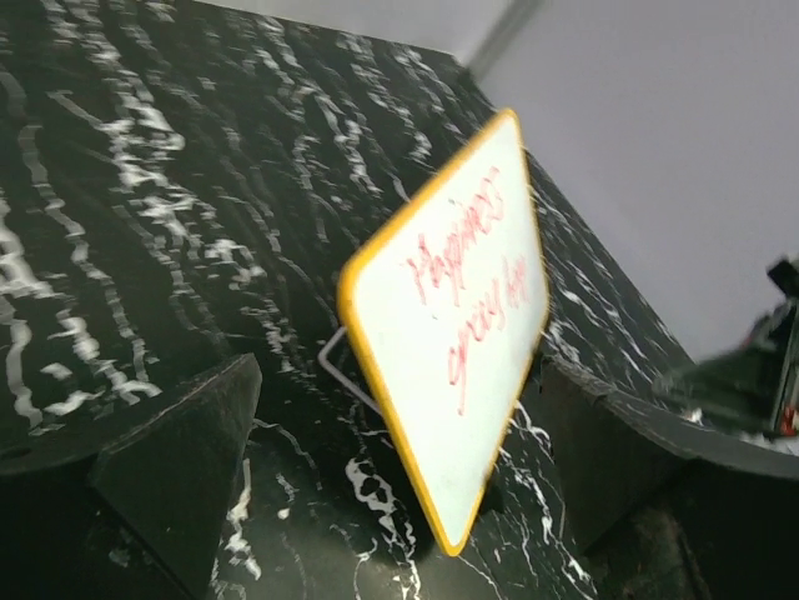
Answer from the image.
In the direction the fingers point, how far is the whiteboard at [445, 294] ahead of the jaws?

11.1 cm

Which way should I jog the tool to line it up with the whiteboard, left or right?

right

